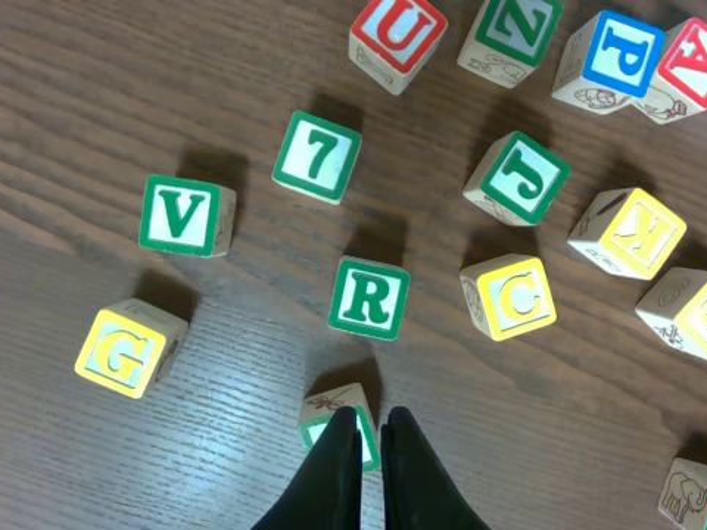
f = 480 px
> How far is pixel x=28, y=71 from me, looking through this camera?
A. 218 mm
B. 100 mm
A
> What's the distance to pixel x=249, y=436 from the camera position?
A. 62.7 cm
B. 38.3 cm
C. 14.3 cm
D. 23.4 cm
D
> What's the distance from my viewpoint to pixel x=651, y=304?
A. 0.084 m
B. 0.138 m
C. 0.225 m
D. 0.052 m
C
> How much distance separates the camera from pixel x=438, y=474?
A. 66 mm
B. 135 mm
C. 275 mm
A
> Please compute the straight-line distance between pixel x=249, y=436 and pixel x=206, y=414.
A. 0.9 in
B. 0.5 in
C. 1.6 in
A
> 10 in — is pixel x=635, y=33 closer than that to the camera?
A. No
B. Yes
B
